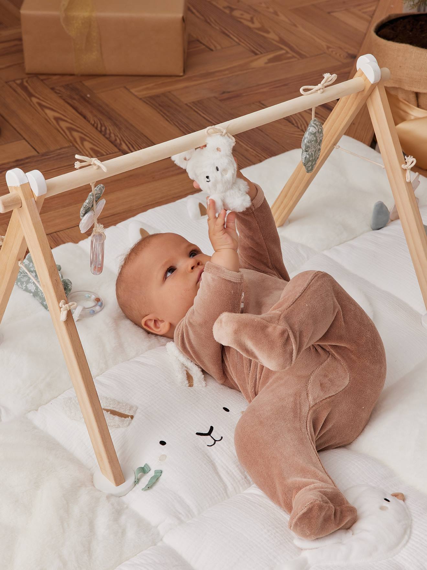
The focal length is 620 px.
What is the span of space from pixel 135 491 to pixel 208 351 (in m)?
0.25

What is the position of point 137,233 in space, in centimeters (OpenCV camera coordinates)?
(-16, -11, 132)

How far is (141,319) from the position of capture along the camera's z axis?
3.70 ft

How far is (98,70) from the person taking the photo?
2264 mm

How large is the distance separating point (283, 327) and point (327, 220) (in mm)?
718

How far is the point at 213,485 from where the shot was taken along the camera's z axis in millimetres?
916

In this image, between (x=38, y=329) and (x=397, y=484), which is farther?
(x=38, y=329)

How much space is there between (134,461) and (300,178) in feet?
2.36

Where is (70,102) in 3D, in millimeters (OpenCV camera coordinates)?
(-493, -627, 2137)

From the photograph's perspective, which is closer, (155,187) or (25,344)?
(25,344)

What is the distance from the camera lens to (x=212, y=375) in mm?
1074

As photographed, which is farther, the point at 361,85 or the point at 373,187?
the point at 373,187

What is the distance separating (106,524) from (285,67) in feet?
6.33

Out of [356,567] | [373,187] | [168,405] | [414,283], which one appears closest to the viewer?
[356,567]

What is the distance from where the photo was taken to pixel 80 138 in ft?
6.52

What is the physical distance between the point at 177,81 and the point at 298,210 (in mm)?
998

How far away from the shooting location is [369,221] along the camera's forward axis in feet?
4.86

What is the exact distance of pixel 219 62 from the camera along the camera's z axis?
93.7 inches

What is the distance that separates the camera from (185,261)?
1.08 metres

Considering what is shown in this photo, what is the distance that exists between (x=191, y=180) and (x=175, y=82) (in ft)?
2.00

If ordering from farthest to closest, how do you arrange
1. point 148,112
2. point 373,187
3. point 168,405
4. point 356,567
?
point 148,112 → point 373,187 → point 168,405 → point 356,567

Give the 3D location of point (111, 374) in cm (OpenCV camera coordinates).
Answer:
(-18, 16, 109)

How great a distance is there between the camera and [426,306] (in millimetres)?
1205
